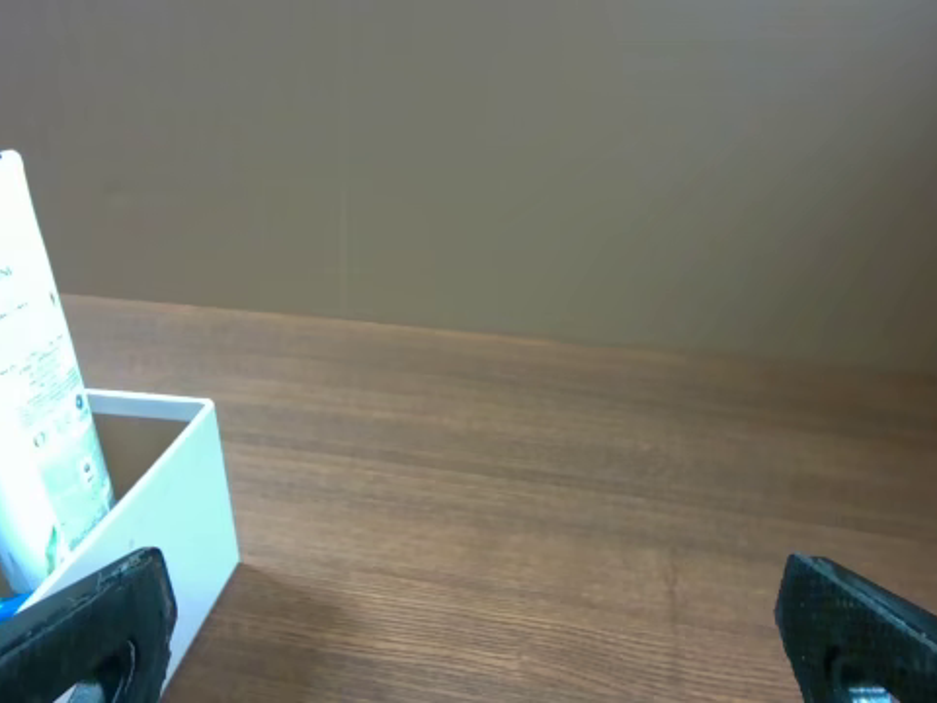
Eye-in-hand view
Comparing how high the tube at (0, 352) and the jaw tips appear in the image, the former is higher.
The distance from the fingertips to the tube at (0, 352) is 234 mm.
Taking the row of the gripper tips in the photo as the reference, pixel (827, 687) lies below it.
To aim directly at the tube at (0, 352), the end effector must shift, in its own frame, down.
